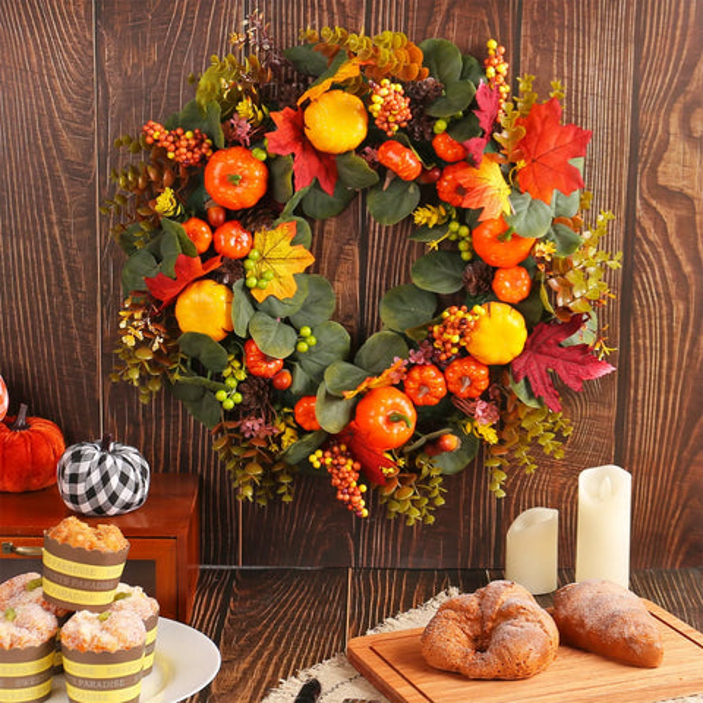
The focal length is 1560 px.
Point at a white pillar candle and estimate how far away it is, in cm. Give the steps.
Location: (604, 525)
Edge pixels: (602, 577), (605, 466)
Apparent size = sqrt((605 - 602)^2 + (577 - 466)^2) = 111 px
Physical size ≈ 11.5 cm
Depth = focal length * physical size / apparent size = 1560 * 11.5 / 111 = 161.6 cm
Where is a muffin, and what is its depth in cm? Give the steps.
Location: (82, 564)
Edge pixels: (69, 609), (98, 525)
Apparent size = sqrt((98 - 69)^2 + (609 - 525)^2) = 89 px
Physical size ≈ 7.7 cm
Depth = focal length * physical size / apparent size = 1560 * 7.7 / 89 = 135.0 cm
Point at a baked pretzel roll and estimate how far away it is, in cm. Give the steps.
Location: (491, 634)
Edge pixels: (421, 639), (558, 633)
Apparent size = sqrt((558 - 421)^2 + (639 - 633)^2) = 137 px
Physical size ≈ 12.5 cm
Depth = focal length * physical size / apparent size = 1560 * 12.5 / 137 = 142.3 cm
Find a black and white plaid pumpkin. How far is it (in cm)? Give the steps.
Location: (103, 478)
Edge pixels: (57, 475), (148, 481)
Apparent size = sqrt((148 - 57)^2 + (481 - 475)^2) = 91 px
Physical size ≈ 9.0 cm
Depth = focal length * physical size / apparent size = 1560 * 9.0 / 91 = 154.3 cm
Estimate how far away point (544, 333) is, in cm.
159.2
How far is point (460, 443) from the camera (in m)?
1.64
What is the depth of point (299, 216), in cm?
162.7
